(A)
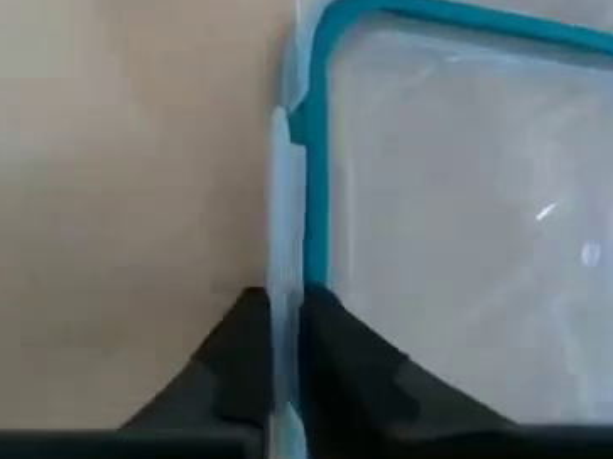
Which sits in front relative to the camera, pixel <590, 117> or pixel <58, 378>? pixel <58, 378>
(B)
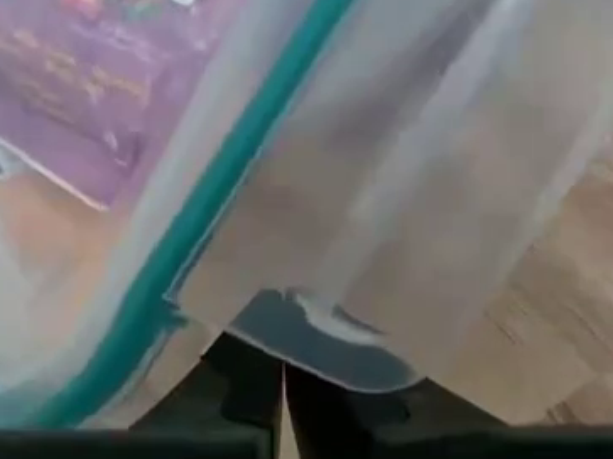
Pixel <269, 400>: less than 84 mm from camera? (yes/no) yes
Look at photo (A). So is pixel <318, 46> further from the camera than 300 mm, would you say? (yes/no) no
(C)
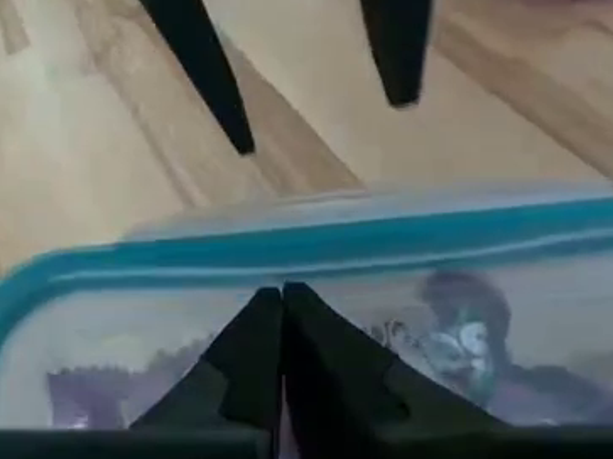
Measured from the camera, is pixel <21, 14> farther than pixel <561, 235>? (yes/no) yes
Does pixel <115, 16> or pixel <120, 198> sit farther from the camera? pixel <115, 16>
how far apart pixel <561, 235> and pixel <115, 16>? 202 mm
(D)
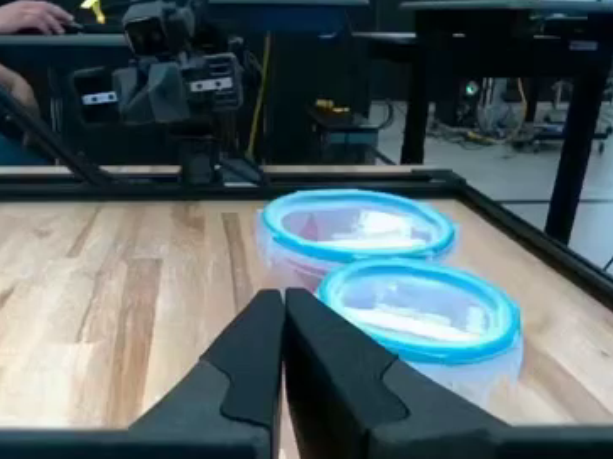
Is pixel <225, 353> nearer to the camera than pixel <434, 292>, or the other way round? pixel <225, 353>
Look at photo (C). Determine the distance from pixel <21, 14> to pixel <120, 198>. 140 mm
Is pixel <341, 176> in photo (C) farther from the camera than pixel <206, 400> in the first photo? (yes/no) yes
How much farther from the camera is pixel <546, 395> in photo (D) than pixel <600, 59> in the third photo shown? 198 mm
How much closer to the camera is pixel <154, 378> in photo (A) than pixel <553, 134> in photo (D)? 4555 mm
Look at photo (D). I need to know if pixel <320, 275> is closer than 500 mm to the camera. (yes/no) yes
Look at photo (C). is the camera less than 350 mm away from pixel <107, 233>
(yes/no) yes
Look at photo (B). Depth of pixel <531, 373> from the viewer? 110 mm
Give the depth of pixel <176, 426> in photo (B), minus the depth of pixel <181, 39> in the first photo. -55 mm
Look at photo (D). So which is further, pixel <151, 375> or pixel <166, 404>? pixel <151, 375>
